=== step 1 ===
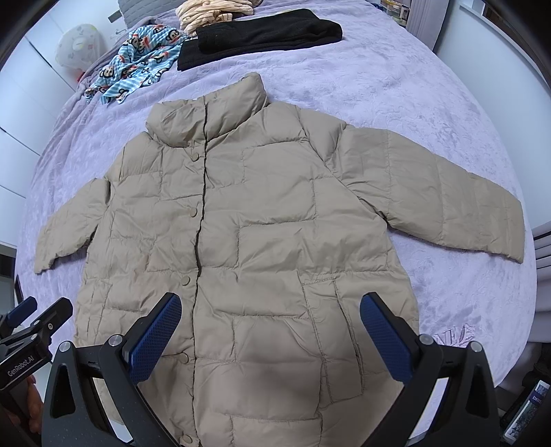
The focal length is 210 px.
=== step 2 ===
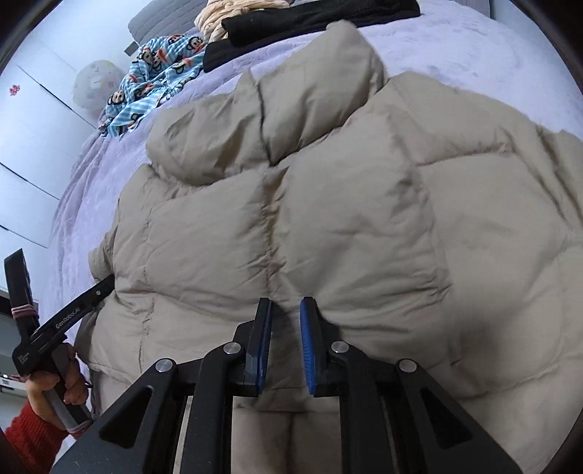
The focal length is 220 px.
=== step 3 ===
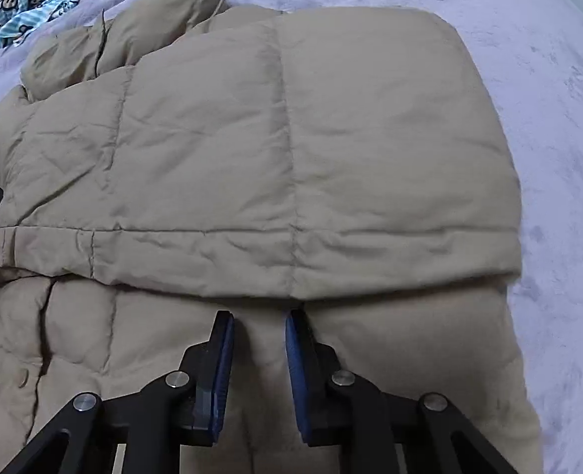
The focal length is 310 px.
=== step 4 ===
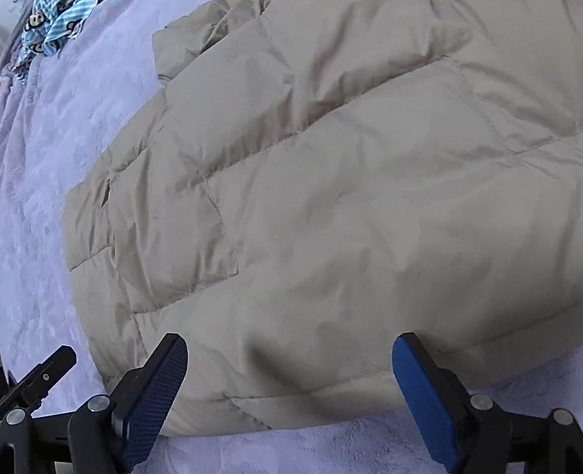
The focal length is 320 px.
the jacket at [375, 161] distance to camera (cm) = 13
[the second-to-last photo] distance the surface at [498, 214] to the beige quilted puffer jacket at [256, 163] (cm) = 10
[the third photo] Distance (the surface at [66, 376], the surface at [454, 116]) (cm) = 23
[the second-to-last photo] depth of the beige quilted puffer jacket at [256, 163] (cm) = 12
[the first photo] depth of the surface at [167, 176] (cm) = 33
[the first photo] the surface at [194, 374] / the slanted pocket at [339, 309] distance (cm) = 19
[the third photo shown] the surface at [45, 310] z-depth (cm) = 14
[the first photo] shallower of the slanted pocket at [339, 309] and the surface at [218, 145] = slanted pocket at [339, 309]
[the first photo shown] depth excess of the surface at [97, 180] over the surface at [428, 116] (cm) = 5
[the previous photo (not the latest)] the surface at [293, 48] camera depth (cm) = 14
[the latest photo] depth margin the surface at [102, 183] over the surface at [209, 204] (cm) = 8
